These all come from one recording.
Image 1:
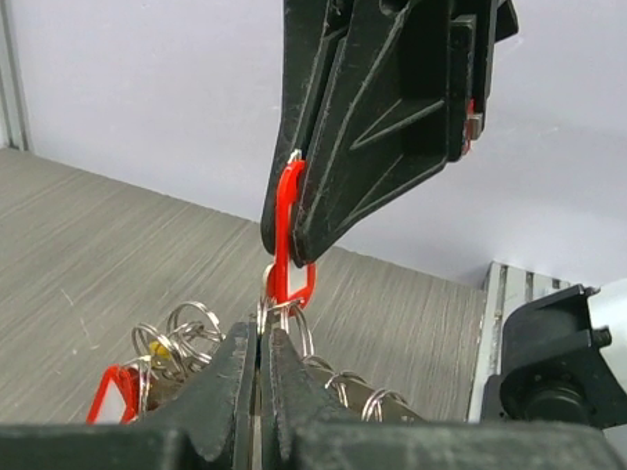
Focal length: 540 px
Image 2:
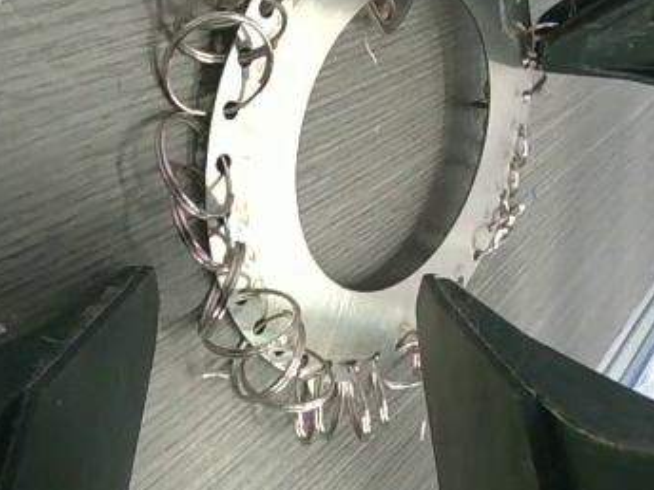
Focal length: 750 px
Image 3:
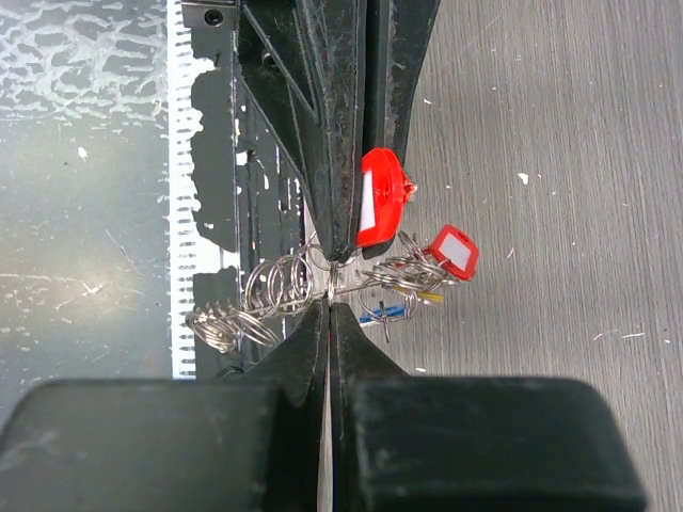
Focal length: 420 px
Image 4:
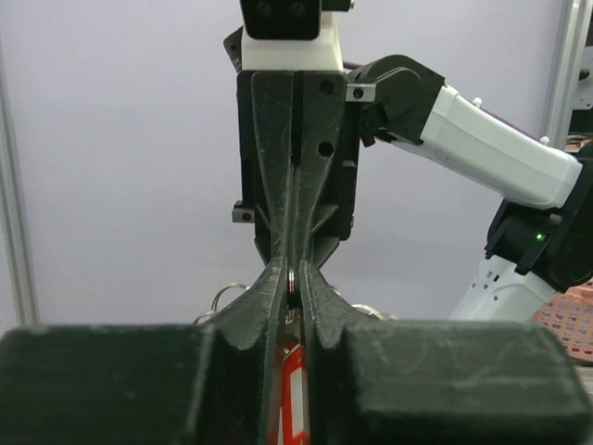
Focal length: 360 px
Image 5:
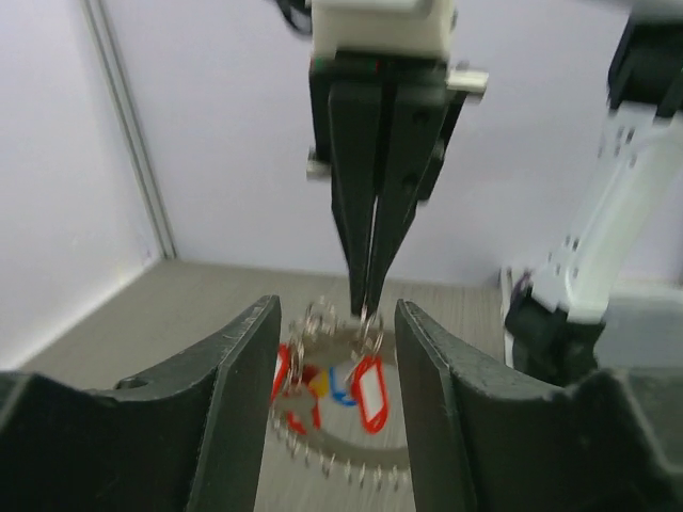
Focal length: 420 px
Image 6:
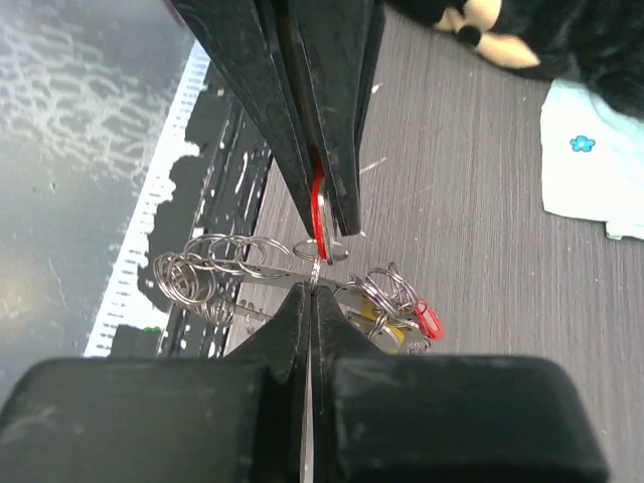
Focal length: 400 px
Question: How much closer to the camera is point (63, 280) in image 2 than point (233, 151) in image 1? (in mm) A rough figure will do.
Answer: 595

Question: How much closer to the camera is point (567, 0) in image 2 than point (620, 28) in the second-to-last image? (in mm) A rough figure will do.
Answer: 329

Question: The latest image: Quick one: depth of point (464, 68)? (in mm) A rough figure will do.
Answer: 501

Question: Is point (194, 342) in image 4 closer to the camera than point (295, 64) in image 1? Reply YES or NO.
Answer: YES

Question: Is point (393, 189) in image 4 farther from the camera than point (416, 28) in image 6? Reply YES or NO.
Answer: YES

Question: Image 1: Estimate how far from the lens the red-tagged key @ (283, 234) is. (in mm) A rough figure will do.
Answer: 158

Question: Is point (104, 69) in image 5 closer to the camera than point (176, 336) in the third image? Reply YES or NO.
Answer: NO

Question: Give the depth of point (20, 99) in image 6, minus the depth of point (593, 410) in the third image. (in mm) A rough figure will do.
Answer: 423

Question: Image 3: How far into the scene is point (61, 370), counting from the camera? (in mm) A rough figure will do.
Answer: 404

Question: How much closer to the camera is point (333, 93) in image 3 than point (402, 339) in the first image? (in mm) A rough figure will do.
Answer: 437

